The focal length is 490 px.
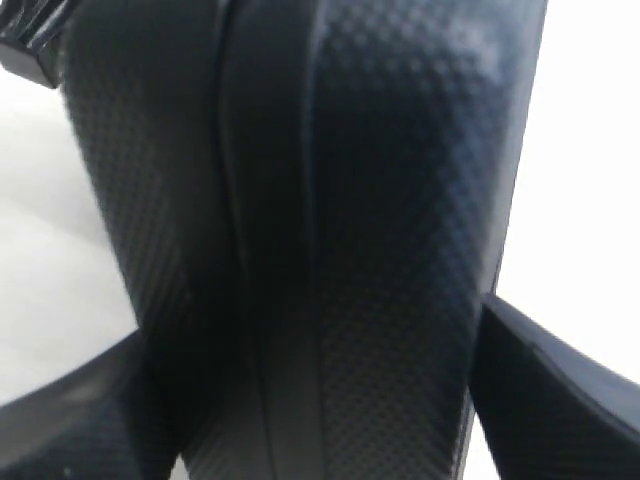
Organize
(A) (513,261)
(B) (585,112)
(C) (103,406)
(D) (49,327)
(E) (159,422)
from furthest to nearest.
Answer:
(B) (585,112)
(A) (513,261)
(D) (49,327)
(E) (159,422)
(C) (103,406)

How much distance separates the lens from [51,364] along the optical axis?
20.8cm

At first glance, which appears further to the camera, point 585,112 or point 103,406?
point 585,112

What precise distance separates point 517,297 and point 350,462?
299 millimetres

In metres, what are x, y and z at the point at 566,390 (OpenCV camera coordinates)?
(0.038, 0.026, 0.076)

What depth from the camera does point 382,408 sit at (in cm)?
8.4

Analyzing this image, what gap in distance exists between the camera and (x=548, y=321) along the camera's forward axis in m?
0.35

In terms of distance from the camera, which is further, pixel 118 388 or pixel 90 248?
pixel 90 248

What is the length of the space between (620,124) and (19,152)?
516mm

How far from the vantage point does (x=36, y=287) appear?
0.744 feet

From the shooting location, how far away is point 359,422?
0.09 m

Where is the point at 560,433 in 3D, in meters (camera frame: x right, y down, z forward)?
(0.038, 0.033, 0.078)

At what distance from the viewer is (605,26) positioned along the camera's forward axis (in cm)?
43.7

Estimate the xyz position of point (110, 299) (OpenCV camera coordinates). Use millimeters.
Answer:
(-100, 38, 237)

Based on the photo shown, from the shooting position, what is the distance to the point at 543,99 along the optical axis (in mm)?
488

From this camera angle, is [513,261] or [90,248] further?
[513,261]

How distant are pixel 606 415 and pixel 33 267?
0.783ft

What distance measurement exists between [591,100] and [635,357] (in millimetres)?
250

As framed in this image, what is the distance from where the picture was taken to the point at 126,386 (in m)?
0.08

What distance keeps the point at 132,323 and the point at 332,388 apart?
177mm

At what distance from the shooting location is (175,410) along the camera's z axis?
0.10 m

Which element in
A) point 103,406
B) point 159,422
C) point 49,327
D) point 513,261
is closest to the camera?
point 103,406
